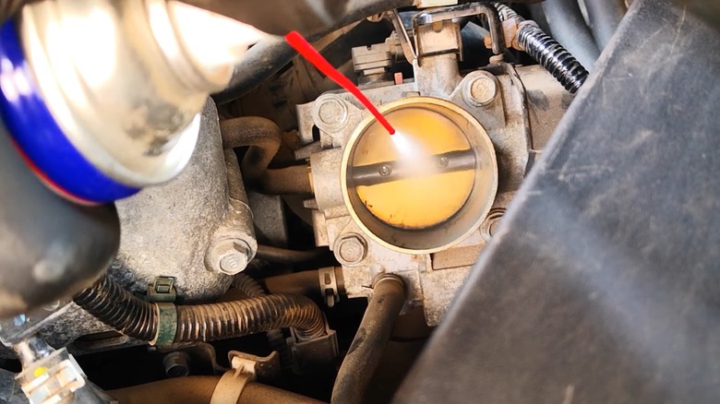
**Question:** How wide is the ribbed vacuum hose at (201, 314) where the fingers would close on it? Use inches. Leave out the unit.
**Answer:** 0.6

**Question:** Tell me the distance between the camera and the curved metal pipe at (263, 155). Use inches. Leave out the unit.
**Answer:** 19.9

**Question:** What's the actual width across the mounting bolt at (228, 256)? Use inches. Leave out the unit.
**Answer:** 0.8

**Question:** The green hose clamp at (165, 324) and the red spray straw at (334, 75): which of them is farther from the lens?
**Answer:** green hose clamp

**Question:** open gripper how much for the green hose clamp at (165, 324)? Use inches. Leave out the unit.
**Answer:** 0.3

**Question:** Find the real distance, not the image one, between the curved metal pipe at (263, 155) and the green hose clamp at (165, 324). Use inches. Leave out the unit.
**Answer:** 4.4

